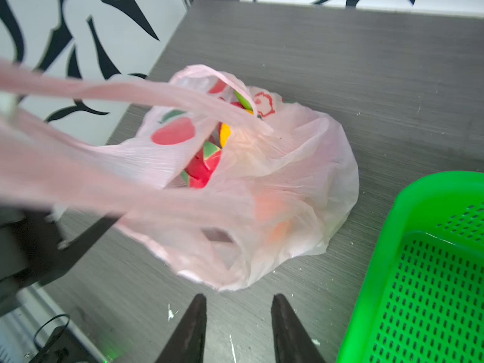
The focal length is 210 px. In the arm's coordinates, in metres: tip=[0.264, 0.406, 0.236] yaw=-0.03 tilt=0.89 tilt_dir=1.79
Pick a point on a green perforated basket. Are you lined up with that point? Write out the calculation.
Green perforated basket: at (454, 306)
Going straight down, the gripper lands at: (292, 285)
Gap right in the picture: about 0.177 m
Gap up in the picture: about -0.017 m
Picture right, in the arm's axes = (cos(yaw), sin(yaw)) = (cos(-0.03), sin(-0.03)) = (1.000, -0.030)
Picture up, in the arm's axes = (-sin(yaw), cos(yaw)) = (0.030, 1.000)
Move = gap right * picture right + gap up * picture up = 0.177 * (1.000, -0.030) + (-0.017) * (0.030, 1.000) = (0.176, -0.022) m
New position = tip + move = (0.264, 0.406) + (0.176, -0.022) = (0.440, 0.384) m
Length of the move = sqrt(0.176^2 + (-0.022)^2) = 0.177 m
Lined up (within 0.02 m)? 0.177 >= 0.02, so no
